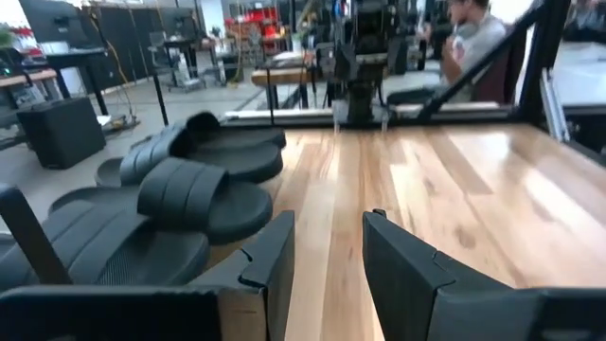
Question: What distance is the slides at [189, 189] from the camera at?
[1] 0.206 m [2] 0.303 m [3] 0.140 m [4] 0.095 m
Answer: 2

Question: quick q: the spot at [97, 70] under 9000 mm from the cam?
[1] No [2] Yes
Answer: 2

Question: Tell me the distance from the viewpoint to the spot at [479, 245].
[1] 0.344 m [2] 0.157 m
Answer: 1

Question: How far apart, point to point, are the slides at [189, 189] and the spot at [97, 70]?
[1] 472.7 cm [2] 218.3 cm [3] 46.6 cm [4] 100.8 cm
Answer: 1

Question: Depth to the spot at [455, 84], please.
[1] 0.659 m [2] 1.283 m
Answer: 1

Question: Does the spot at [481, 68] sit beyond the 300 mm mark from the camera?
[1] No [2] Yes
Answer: 2

